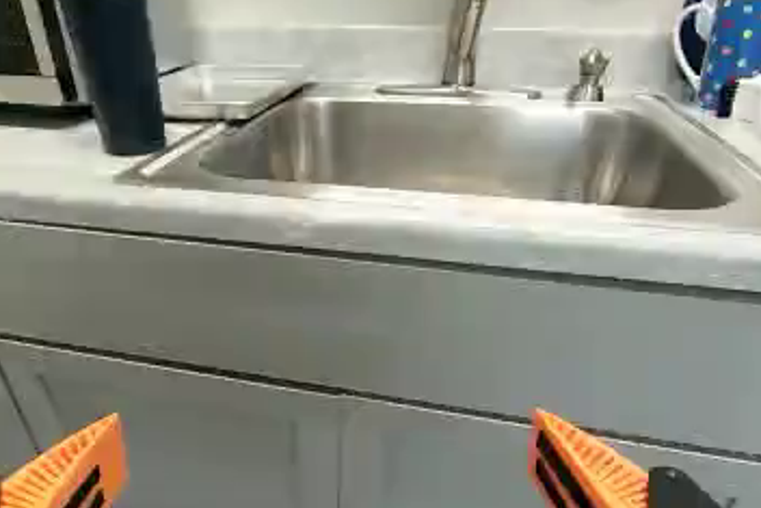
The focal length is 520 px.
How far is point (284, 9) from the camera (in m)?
0.925
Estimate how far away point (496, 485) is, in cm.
56.0
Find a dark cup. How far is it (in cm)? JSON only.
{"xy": [109, 11], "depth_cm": 49.8}
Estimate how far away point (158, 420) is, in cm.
63.5
